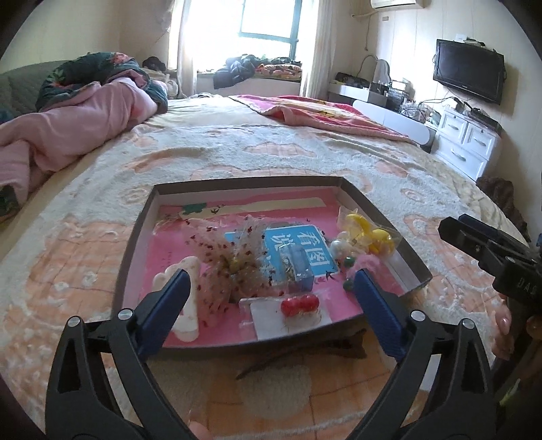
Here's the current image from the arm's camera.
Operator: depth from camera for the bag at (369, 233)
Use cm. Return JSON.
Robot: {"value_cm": 21.8}
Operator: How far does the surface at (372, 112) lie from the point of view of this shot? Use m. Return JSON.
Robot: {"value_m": 1.825}
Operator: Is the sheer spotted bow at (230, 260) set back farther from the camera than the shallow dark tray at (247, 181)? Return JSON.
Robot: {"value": false}
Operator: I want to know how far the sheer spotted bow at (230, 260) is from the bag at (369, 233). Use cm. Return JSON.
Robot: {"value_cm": 15.4}
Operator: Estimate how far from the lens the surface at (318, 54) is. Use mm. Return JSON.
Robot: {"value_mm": 2069}
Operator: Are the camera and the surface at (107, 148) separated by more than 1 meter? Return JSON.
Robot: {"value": false}
